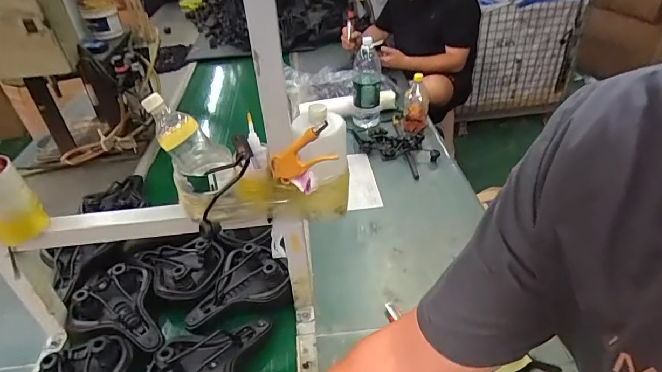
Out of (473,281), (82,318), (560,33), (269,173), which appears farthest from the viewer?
(560,33)

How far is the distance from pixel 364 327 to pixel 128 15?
169.0 centimetres

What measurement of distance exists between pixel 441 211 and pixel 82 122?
5.161 feet

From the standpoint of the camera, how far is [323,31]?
264.6 cm

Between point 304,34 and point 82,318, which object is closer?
point 82,318

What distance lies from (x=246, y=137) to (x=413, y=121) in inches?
35.85

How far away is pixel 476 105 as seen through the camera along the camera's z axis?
2.684m

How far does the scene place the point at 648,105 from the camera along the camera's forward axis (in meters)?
0.252

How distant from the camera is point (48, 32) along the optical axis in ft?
4.060

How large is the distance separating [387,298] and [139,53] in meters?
1.329

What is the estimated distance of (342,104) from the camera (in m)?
1.652

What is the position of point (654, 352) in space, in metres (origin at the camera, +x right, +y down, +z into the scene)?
(0.186, 0.096, 0.243)

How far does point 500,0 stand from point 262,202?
2305 mm

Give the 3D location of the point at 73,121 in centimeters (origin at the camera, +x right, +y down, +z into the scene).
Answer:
(-111.7, -27.9, 183.1)

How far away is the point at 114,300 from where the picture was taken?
3.127 feet

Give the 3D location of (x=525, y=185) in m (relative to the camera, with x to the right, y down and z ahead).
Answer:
(0.149, 0.000, 0.323)

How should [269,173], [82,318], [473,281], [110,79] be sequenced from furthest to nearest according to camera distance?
[110,79], [82,318], [269,173], [473,281]

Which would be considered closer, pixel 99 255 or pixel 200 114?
pixel 99 255

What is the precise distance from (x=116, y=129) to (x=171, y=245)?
64.2 cm

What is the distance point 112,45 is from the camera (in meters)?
1.516

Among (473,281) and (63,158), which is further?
(63,158)

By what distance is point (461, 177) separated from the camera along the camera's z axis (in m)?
1.314

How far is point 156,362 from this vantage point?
78.4 cm
